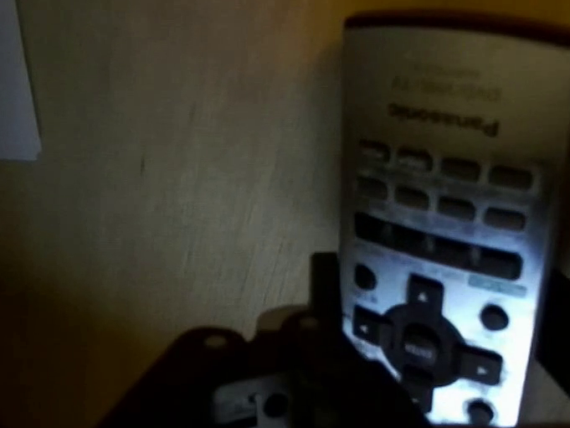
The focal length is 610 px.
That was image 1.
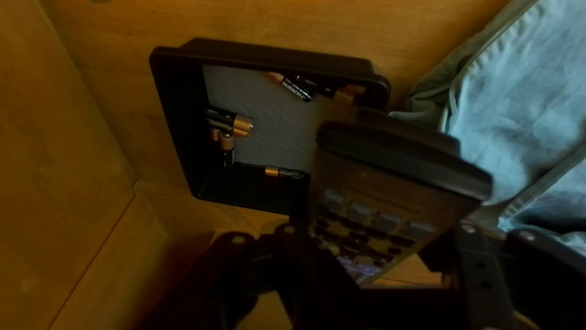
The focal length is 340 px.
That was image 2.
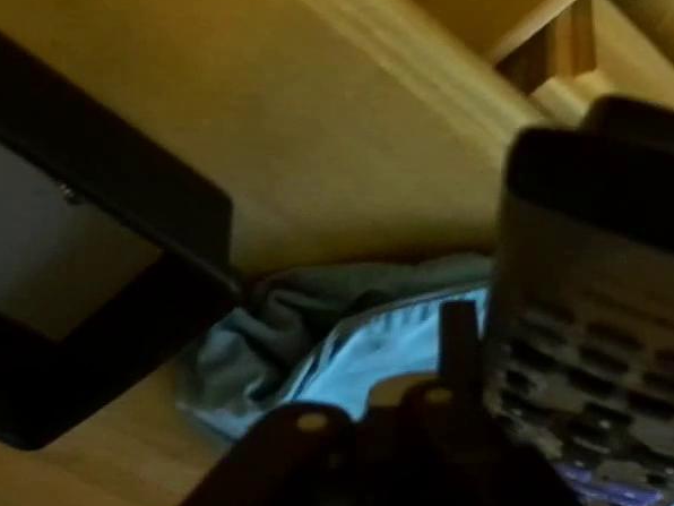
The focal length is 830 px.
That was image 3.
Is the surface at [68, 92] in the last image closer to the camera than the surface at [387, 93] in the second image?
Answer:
No
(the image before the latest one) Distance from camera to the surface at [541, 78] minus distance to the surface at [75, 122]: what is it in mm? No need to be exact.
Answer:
-112
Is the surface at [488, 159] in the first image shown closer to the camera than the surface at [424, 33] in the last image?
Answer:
Yes
